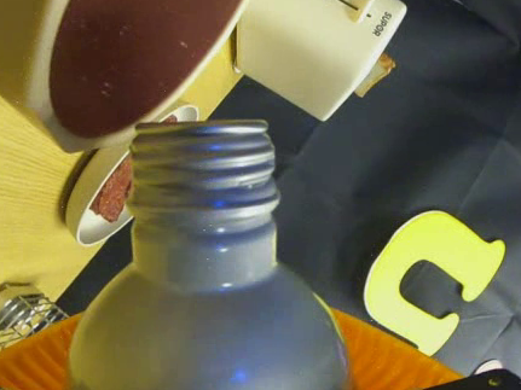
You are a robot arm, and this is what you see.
In standard pixel coordinates, does the white toy toaster have a larger x-coordinate than the small shiny ribbed metal cap at (206,169)?
[A] yes
[B] no
[A]
If the camera moved only as far as the white toy toaster is away, would it still fall short of the small shiny ribbed metal cap at (206,169)?
[A] yes
[B] no
[B]
Suppose the camera were aimed squarely at the small shiny ribbed metal cap at (206,169). Which way, right or left, should it pan to center the white toy toaster?
[A] left
[B] right
[B]
If the white toy toaster and the small shiny ribbed metal cap at (206,169) were slid sideways until both sat on one line of sight from the camera, which would be hidden behind the other, the small shiny ribbed metal cap at (206,169) or the white toy toaster?
[A] the small shiny ribbed metal cap
[B] the white toy toaster
[B]
